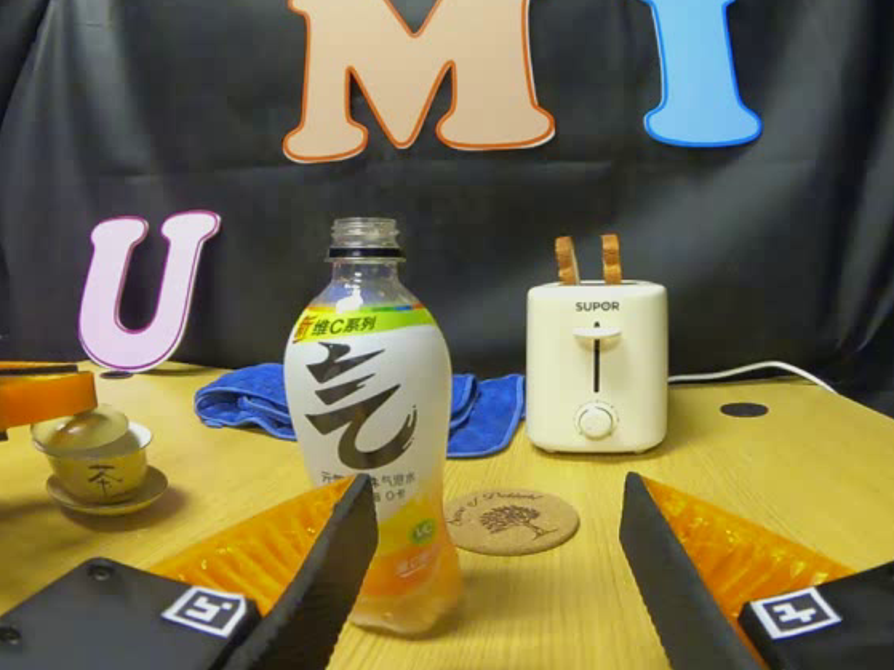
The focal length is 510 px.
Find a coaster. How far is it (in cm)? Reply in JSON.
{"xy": [512, 518], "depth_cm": 32.4}
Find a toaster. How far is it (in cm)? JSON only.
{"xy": [594, 366], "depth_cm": 45.4}
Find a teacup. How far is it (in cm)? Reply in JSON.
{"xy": [95, 459], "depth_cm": 24.1}
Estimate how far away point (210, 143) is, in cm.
74.8
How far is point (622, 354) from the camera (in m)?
0.45
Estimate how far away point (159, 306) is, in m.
0.74
